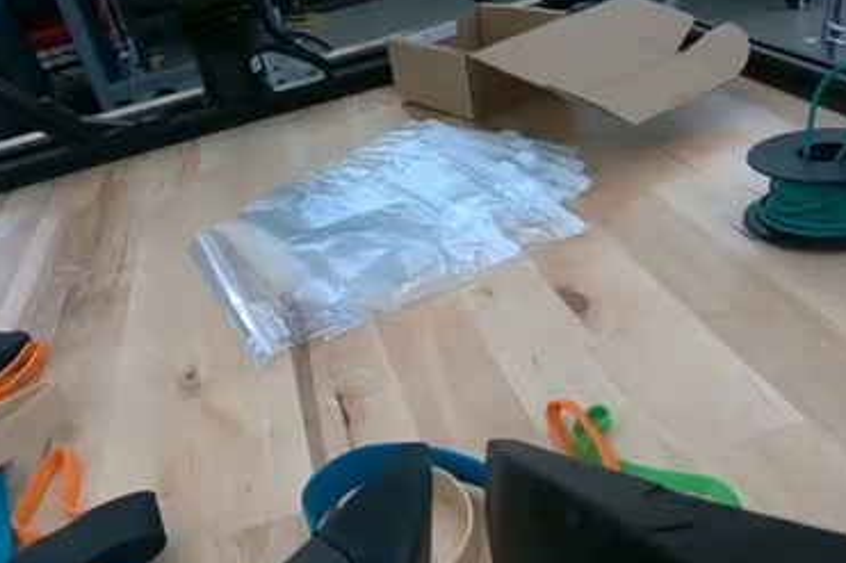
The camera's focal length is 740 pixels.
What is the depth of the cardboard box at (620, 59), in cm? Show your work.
Physical size ≈ 26.2 cm
Edges: (391, 59), (746, 59)
Apparent size = 746 - 391 = 355 px
Depth = focal length × physical size / apparent size = 740 × 26.2 / 355 = 54.6 cm
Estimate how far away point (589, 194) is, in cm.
43.0
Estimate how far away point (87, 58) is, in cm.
253.2
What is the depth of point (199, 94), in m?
0.71
